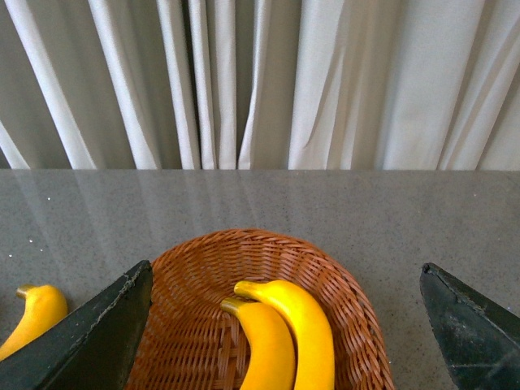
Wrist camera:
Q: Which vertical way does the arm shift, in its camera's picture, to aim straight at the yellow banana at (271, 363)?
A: down
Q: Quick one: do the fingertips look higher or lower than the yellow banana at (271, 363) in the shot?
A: higher
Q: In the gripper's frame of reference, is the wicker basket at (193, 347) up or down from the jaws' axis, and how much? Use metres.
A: down: 0.216 meters
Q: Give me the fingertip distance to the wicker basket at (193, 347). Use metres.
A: 0.260 meters
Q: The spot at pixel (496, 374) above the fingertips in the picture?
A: no
